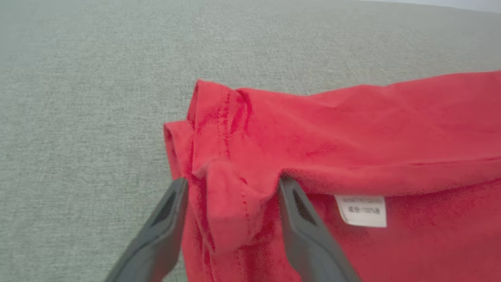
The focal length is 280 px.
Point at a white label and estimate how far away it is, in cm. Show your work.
Position in the image: (360, 207)
Opposite edges: (360, 195), (360, 225)
Apparent size = 225 - 195 = 30 px
Real size: about 1.5 cm
Distance = focal length * real size / apparent size = 280 * 1.5 / 30 = 14.0 cm
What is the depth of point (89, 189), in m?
0.149
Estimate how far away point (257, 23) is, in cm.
27.8
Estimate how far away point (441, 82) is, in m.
0.209
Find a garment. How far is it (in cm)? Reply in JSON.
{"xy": [470, 254], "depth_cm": 14.6}
